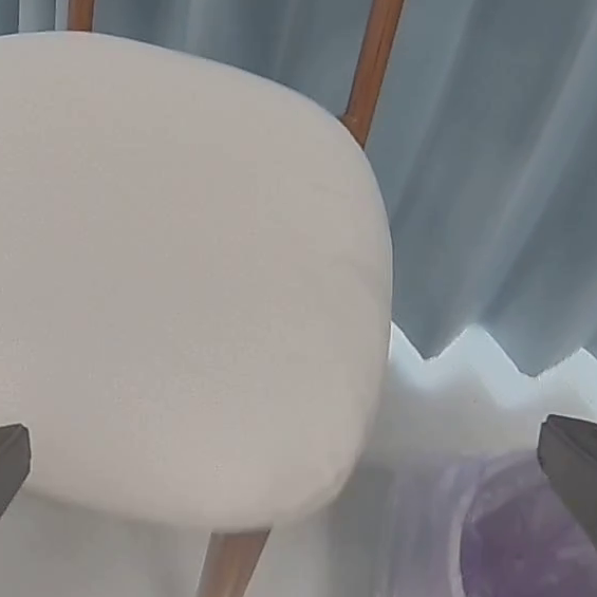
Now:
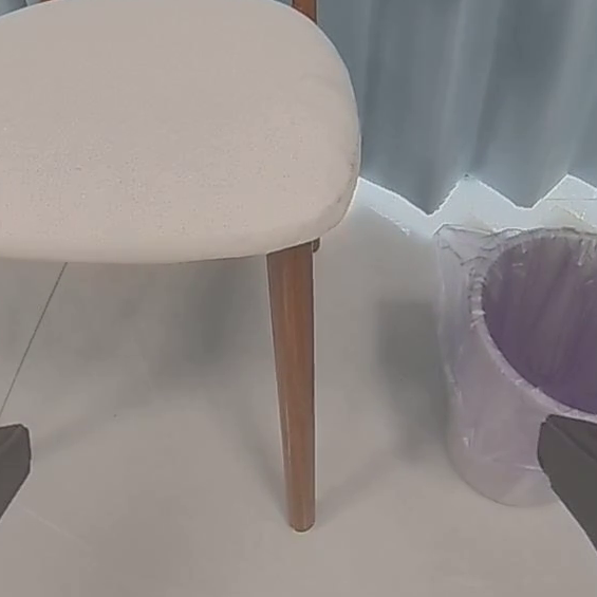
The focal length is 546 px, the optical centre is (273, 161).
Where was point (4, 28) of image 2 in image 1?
[17, 54]
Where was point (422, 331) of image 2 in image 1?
[377, 498]
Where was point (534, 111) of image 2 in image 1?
[570, 283]
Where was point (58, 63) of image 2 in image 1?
[44, 134]
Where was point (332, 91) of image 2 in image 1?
[370, 292]
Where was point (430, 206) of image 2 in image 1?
[429, 351]
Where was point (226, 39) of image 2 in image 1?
[257, 162]
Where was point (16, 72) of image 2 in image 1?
out of view
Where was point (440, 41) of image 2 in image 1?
[494, 188]
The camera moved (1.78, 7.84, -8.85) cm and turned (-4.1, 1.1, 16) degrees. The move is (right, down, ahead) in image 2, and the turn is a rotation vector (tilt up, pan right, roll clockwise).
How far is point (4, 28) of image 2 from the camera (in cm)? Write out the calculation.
In image 1: (17, 54)
Lens distortion: too large to triangulate
Depth by eye ≈ 49.0 cm
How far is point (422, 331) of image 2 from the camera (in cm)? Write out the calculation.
In image 1: (377, 498)
Lens distortion: too large to triangulate
Depth by eye ≈ 72.1 cm
